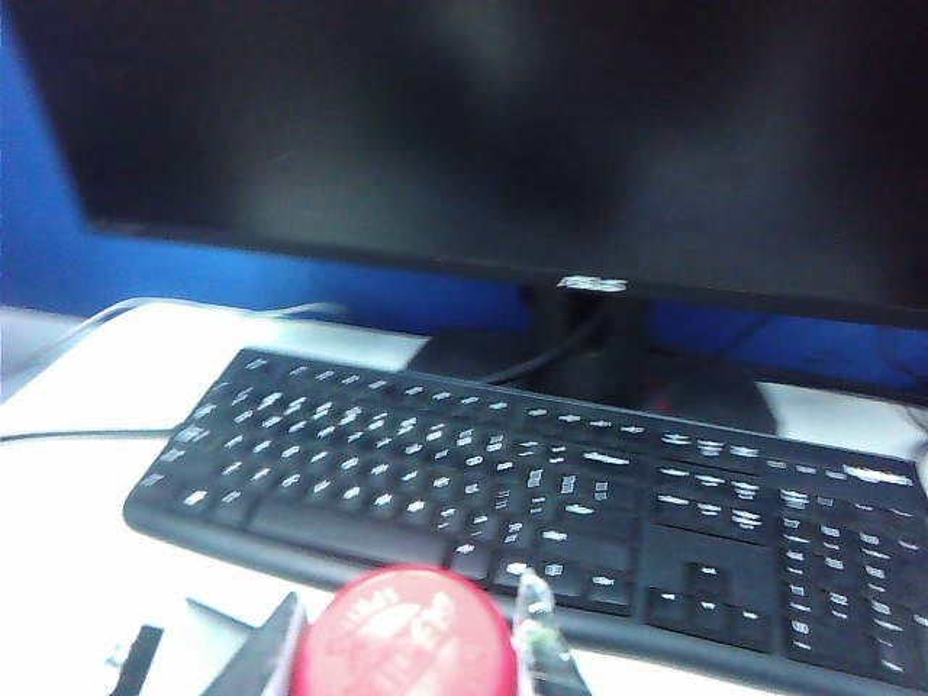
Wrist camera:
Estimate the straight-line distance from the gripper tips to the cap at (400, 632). 10 mm
